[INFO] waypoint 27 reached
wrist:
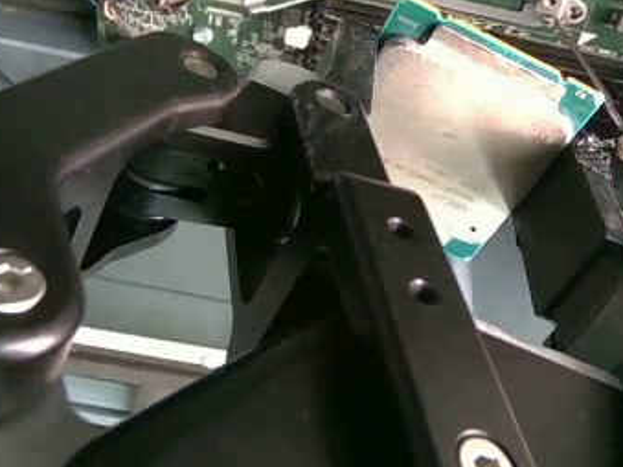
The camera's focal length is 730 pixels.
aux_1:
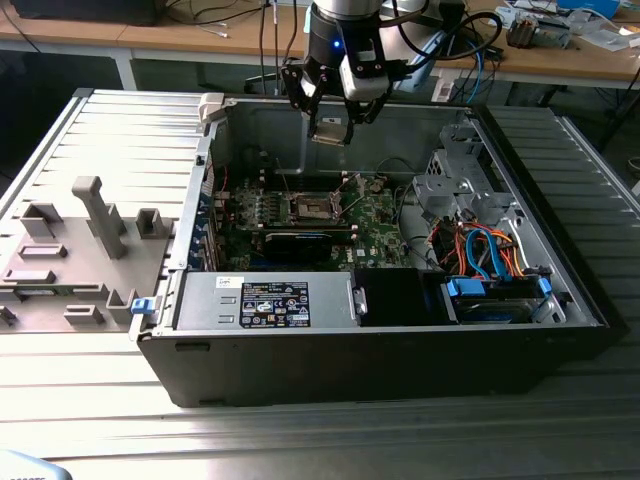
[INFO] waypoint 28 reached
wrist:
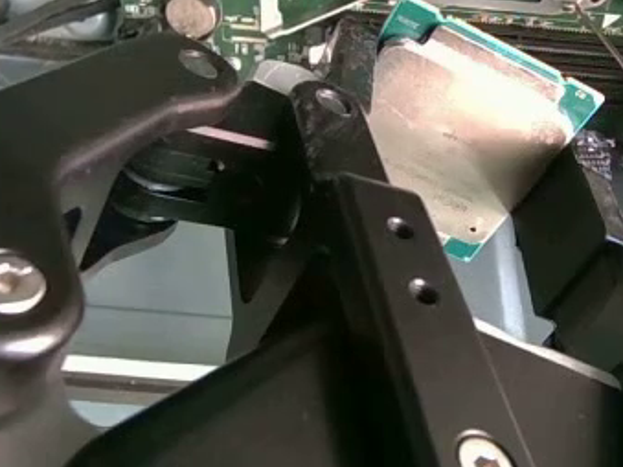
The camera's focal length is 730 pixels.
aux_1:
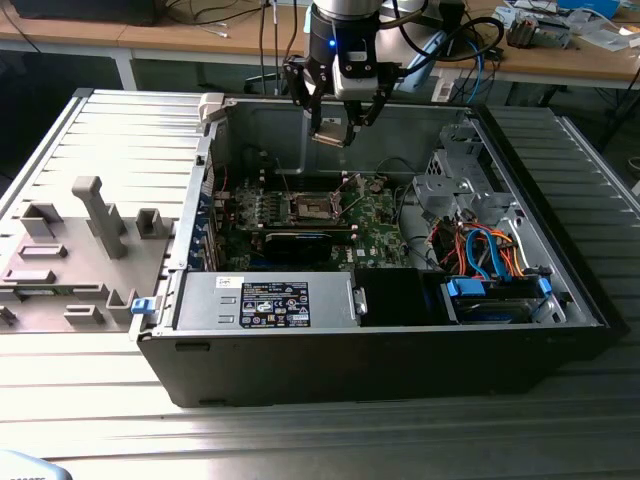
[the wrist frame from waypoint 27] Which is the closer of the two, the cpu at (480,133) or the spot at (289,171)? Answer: the spot at (289,171)
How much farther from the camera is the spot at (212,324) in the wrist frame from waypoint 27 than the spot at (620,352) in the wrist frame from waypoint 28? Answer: 0.112 meters
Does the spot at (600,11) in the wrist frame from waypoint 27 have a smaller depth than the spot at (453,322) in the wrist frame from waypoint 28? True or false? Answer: false
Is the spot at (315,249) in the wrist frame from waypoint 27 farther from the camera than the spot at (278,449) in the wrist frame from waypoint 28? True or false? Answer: true
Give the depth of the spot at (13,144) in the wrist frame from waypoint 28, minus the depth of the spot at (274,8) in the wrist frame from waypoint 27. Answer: -0.204 meters
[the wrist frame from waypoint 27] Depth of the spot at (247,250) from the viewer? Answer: 0.113 meters
